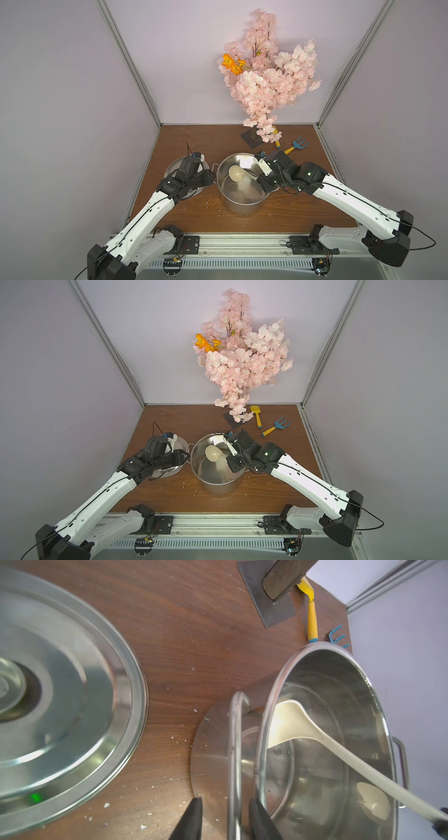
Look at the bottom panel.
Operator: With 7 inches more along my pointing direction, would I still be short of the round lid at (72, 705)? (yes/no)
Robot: no
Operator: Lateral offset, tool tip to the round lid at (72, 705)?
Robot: 182 millimetres left
